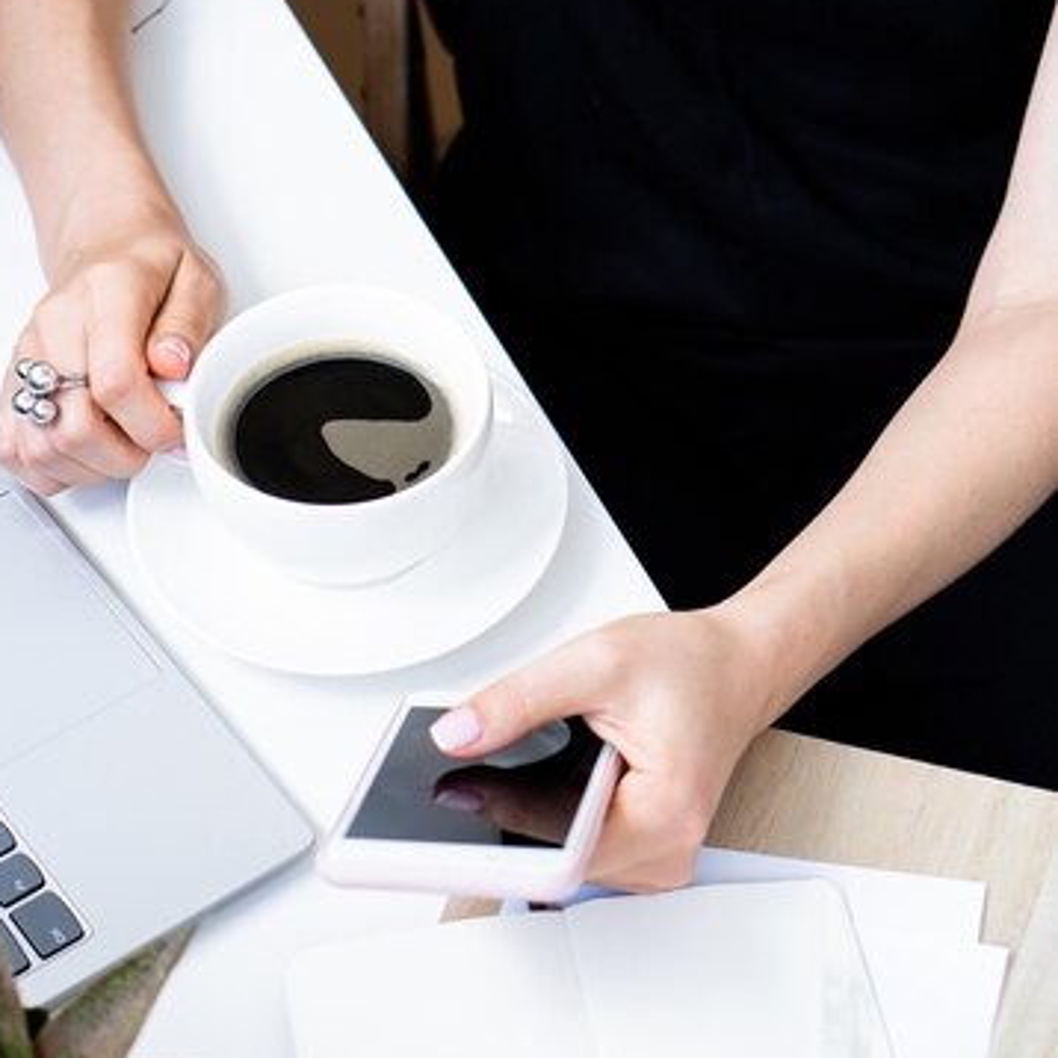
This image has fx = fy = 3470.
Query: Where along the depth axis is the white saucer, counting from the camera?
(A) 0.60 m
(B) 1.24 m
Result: (B)
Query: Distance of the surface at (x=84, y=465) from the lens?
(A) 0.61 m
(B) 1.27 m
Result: (B)
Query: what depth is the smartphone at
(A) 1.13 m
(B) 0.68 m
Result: (A)
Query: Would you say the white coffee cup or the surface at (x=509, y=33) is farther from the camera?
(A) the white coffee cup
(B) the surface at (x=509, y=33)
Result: (B)
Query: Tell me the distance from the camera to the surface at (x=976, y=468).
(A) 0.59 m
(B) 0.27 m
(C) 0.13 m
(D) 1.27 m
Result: (D)
